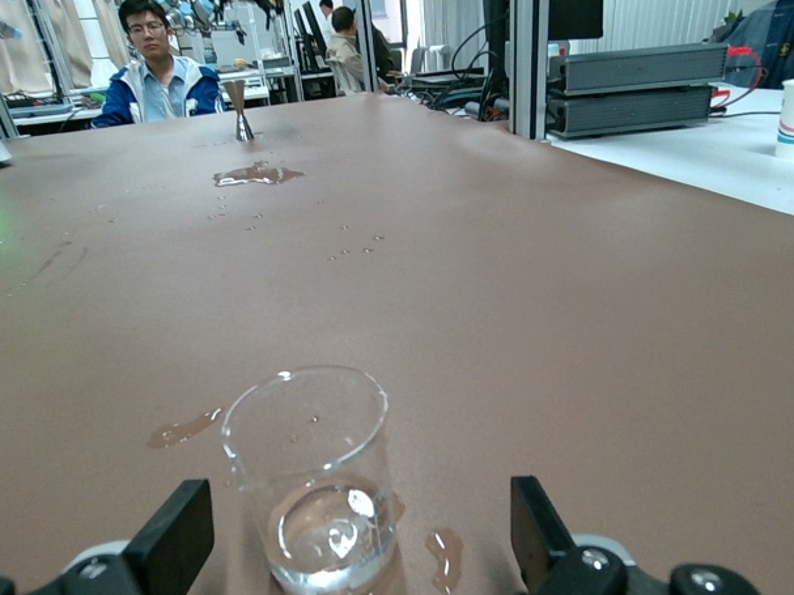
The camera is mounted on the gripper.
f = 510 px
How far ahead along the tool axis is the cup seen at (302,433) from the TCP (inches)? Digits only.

2.4

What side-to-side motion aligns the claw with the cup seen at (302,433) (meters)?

left 0.030

